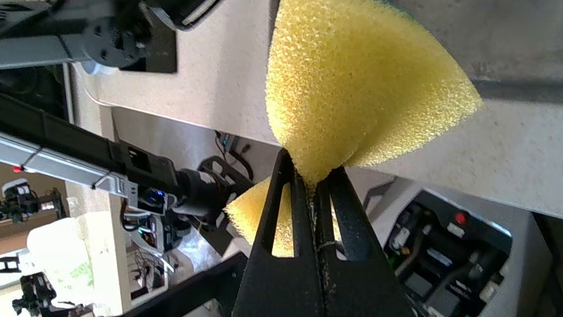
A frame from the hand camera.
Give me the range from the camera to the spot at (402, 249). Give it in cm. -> That's 113.4 centimetres.
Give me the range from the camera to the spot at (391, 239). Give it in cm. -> That's 114.9 centimetres.
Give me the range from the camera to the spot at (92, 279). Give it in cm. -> That's 152.2 centimetres.
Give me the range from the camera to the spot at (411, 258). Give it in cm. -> That's 103.0 centimetres.
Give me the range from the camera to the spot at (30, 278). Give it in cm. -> That's 221.3 centimetres.
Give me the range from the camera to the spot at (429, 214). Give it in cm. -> That's 106.9 centimetres.
